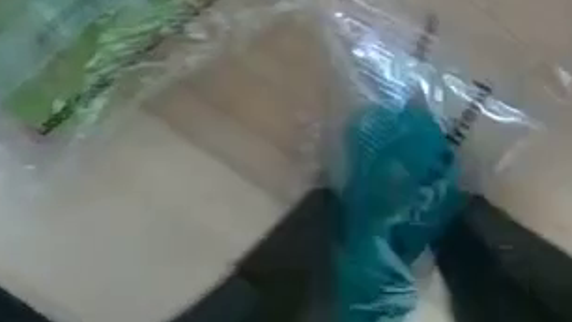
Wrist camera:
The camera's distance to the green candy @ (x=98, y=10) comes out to 0.09 m.
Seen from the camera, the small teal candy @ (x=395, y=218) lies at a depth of 0.08 m.
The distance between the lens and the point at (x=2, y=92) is 0.10 m.
